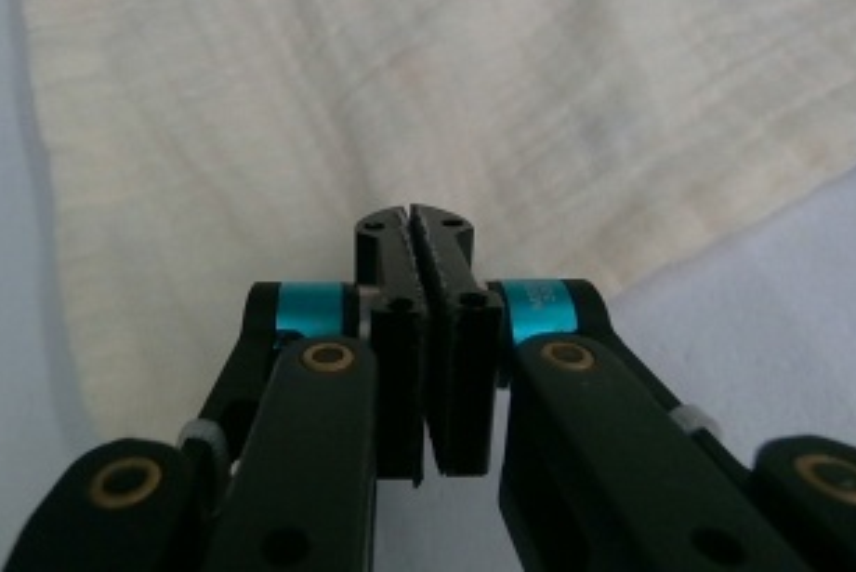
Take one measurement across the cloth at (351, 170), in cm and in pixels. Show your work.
Real size ~ 15.9 cm
Opposite edges: (54, 170), (840, 170)
Apparent size = 840 - 54 = 786 px
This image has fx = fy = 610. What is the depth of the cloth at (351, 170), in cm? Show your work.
Depth = focal length * real size / apparent size = 610 * 15.9 / 786 = 12.3 cm
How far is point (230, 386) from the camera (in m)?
0.07
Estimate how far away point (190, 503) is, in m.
0.05
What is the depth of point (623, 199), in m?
0.12
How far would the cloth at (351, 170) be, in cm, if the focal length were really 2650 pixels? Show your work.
Depth = focal length * real size / apparent size = 2650 * 15.9 / 786 = 53.6 cm
